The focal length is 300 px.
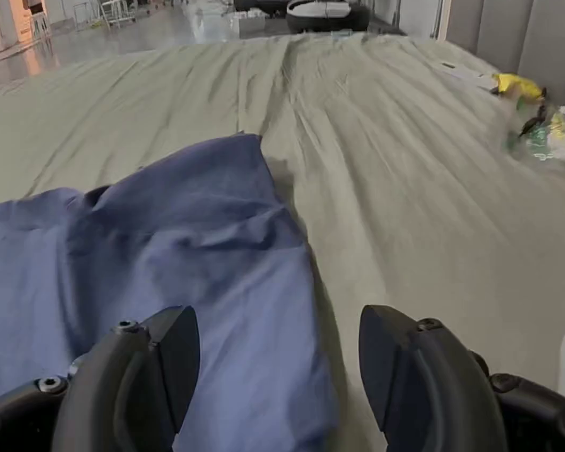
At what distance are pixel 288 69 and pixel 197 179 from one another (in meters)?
0.35

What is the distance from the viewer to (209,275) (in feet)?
0.69

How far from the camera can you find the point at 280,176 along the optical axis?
0.29 m

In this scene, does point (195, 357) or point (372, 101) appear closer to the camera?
point (195, 357)

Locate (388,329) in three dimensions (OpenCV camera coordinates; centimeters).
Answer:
(3.5, 3.5, 9.4)

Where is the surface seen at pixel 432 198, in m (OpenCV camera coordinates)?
(0.143, -0.023, 0.266)

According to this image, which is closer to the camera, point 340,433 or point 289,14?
point 340,433

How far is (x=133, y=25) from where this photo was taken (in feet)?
11.76

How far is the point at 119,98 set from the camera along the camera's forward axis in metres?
0.43

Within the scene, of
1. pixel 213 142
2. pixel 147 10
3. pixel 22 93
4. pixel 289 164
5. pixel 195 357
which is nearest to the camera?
pixel 195 357

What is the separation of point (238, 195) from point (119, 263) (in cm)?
11.0

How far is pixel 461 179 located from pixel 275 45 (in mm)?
534

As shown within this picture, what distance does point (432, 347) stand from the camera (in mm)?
75

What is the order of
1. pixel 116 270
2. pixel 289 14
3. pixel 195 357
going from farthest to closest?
pixel 289 14 > pixel 116 270 > pixel 195 357

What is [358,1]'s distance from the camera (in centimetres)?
209.8

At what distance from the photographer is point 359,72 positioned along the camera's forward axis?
0.49 meters

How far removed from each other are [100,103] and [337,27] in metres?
2.34

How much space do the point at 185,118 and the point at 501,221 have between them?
0.39 m

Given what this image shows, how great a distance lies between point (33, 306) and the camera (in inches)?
7.29

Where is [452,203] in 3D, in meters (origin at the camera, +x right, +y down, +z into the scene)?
(0.162, -0.017, 0.260)

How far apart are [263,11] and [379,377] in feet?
11.75

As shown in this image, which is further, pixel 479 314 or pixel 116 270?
pixel 116 270

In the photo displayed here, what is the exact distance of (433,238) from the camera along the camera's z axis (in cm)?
23.5
